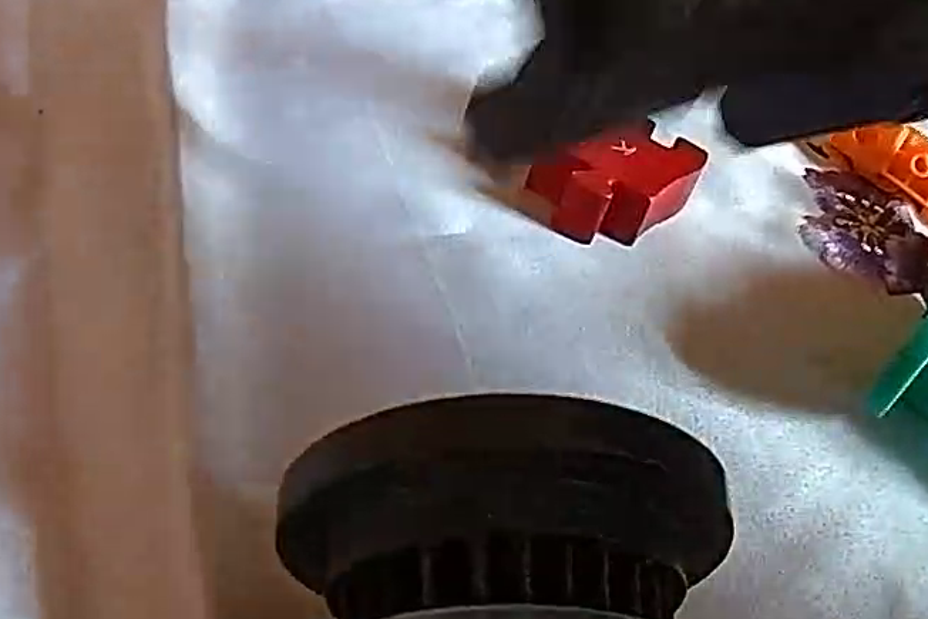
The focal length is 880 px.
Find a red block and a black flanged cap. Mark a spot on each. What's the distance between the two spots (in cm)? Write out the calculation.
Red block: pixel (618, 184), depth ≈ 19.5 cm
Black flanged cap: pixel (476, 467), depth ≈ 9.4 cm
Offset across the image ≈ 6.7 cm
Depth offset = 19.5 − 9.4 = 10.1 cm
Distance = √(offset across the image² + depth offset²) = √(6.7² + 10.1²) = 12.1 cm
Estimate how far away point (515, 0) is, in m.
0.269
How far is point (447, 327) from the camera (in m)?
0.169
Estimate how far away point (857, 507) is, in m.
0.170
